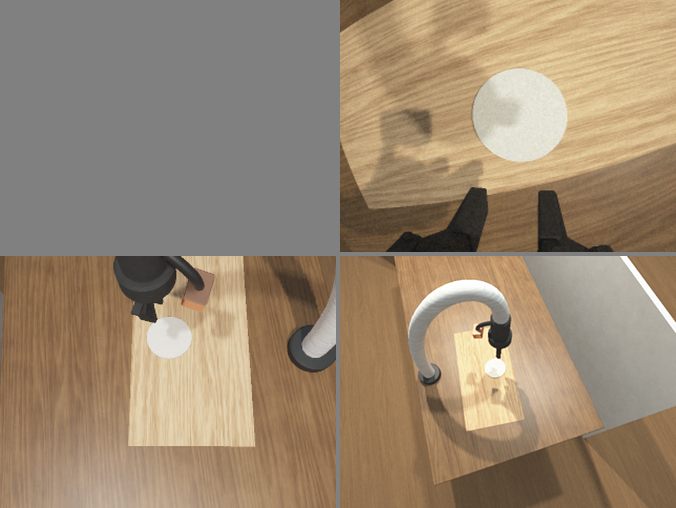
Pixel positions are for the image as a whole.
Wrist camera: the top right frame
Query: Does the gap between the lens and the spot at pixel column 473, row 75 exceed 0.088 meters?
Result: yes
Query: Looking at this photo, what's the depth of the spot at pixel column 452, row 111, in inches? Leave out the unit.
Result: 9.0
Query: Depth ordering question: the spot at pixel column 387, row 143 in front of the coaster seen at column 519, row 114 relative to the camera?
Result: no
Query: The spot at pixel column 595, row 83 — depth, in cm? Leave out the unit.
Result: 20.2
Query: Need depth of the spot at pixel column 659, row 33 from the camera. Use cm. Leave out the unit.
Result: 18.1
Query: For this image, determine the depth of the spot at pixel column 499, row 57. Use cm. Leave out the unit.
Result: 21.0
